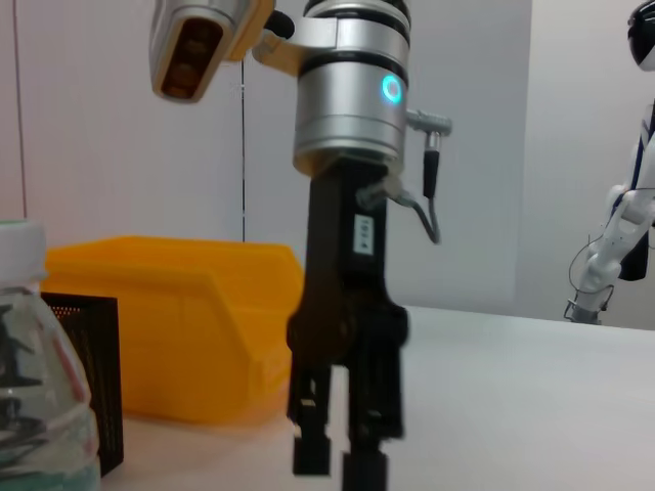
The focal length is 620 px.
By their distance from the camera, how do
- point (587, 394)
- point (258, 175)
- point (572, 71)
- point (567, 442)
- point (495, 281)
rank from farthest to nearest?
point (572, 71)
point (258, 175)
point (495, 281)
point (587, 394)
point (567, 442)

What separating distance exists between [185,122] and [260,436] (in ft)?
1.575

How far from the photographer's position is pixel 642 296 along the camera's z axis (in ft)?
7.663

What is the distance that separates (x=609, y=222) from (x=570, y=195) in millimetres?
452

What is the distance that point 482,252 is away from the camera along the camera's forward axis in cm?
83.4

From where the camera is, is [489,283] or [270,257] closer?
[270,257]

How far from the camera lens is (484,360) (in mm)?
622

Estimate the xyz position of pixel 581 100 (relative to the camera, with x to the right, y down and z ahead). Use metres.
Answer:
(0.924, -0.524, 2.229)

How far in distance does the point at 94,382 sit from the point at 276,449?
131 millimetres

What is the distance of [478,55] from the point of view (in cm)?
80.4

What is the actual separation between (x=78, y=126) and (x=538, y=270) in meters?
2.039

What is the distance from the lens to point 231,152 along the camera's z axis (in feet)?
3.010

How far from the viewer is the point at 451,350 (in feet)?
2.135

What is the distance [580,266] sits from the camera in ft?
6.439

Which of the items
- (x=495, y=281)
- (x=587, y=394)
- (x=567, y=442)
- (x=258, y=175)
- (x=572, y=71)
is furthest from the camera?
(x=572, y=71)

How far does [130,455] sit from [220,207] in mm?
520

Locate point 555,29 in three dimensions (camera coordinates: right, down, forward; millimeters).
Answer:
(828, -777, 2226)

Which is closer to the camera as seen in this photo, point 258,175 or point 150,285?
point 150,285

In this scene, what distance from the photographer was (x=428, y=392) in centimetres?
53.7

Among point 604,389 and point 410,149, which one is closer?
point 604,389

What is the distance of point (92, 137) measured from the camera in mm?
653

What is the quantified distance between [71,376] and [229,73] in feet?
2.465

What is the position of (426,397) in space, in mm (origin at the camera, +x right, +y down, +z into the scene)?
(88, 125, 524)
